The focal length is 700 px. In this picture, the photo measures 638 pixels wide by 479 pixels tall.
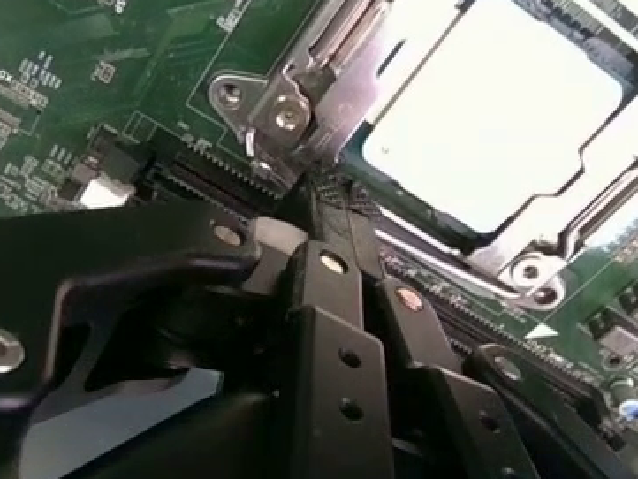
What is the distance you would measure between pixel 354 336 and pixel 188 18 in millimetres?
82

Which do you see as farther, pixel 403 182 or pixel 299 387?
pixel 403 182

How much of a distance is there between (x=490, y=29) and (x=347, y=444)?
0.093 meters

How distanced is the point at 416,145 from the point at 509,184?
0.023m

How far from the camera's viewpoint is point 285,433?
0.077 meters

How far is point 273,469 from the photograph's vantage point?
0.073 metres

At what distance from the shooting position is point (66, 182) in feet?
0.541

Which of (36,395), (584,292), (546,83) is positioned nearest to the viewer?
(36,395)

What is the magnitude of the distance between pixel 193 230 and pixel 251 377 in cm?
2.4

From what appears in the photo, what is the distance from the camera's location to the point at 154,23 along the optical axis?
5.74 inches

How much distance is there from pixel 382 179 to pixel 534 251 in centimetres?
4.1

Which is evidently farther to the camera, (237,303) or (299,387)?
(237,303)

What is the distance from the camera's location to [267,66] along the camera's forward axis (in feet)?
0.496

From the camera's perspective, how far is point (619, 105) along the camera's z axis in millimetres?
148

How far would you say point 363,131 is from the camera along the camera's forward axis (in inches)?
5.99

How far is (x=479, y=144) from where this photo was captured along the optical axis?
151 mm

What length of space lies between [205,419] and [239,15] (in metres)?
0.093

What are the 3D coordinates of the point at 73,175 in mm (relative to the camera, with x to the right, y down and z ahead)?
(-58, -15, 163)

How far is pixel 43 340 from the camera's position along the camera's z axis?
0.072 metres

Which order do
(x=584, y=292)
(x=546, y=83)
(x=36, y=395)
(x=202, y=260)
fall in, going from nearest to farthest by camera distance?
(x=36, y=395) → (x=202, y=260) → (x=546, y=83) → (x=584, y=292)

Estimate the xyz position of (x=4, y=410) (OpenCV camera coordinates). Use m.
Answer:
(-0.030, 0.016, 0.064)

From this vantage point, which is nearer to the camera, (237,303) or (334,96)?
(237,303)

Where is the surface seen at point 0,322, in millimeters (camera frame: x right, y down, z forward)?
(-33, 9, 72)
